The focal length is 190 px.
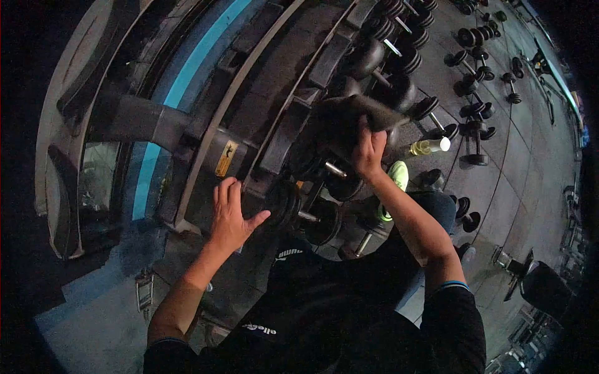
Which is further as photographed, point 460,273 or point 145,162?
point 145,162

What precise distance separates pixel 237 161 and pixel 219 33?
88.7cm

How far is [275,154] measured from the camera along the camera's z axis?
0.377m

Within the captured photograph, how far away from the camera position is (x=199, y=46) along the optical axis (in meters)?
0.663

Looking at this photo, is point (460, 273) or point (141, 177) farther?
point (141, 177)

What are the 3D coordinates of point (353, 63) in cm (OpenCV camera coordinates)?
(17.3, -41.2, 50.6)

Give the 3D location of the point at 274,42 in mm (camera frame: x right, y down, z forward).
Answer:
(-82, -487, 492)

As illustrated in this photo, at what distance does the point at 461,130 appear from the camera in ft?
2.685

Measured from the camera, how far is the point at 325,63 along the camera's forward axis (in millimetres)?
347

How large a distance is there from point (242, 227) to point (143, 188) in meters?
0.910

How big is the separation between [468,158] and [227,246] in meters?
1.317

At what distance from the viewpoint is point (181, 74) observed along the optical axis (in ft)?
2.247

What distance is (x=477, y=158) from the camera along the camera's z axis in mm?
825

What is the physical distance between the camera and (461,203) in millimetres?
764

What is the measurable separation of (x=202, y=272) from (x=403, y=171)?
2.862ft

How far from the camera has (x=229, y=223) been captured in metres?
0.349

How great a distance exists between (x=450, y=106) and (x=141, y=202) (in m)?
1.924

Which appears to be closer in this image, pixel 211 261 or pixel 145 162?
pixel 211 261

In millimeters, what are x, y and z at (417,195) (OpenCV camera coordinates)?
(585, 25, 833)

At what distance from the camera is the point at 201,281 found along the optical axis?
0.313 m

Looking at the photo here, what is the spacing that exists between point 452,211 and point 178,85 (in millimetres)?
1544
